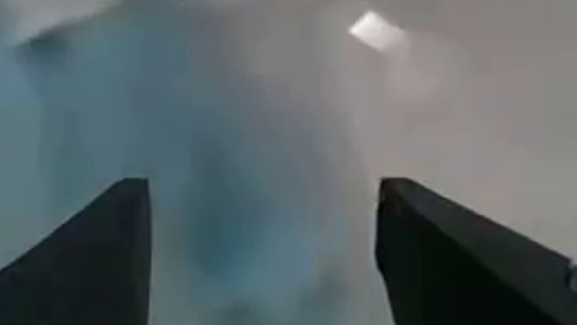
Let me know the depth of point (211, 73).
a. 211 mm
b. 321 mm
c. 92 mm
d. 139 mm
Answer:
a
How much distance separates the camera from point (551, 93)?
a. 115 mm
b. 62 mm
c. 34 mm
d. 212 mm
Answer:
d
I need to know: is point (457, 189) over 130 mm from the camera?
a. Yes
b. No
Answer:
a
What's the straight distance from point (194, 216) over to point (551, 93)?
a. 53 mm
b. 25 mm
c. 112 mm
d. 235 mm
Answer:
c
